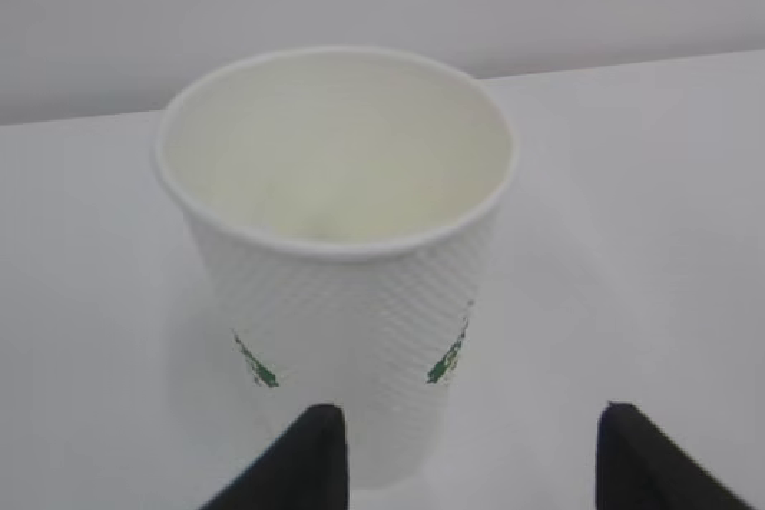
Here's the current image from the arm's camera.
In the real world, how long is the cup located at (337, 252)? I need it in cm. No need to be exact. 10cm
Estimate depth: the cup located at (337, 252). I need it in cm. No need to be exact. 13cm
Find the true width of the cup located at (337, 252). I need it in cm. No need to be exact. 7cm
